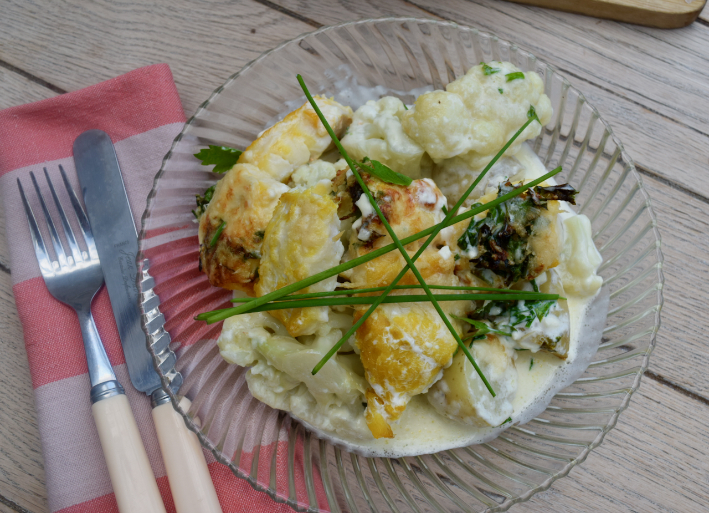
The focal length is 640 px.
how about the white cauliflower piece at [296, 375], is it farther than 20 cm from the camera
Yes

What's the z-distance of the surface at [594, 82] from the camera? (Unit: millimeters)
437 mm

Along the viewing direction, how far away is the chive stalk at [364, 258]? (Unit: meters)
0.282 m

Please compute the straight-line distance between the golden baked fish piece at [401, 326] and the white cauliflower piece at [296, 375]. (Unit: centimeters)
5.8 cm

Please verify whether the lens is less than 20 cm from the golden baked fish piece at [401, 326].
No

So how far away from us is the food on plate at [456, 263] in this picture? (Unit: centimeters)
31.4 cm

